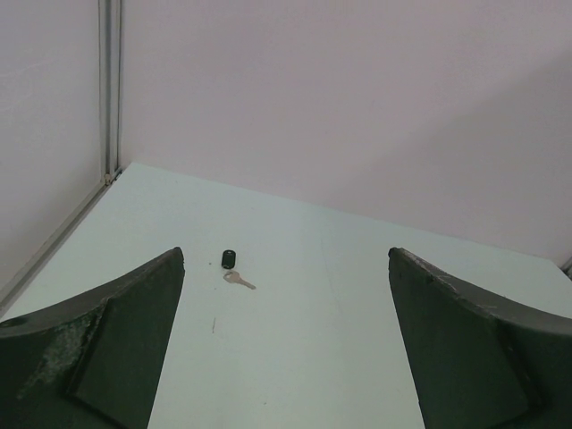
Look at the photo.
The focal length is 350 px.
So how far away from us is point <349, 364> in this picture, in centimeters? Leave out the unit. 48.7
Check: point <476, 137> nearer than 50 centimetres to camera? Return a boolean. false
How far is point <398, 256> from me, looking through this camera, in centimeters? Leave out the unit. 14.2
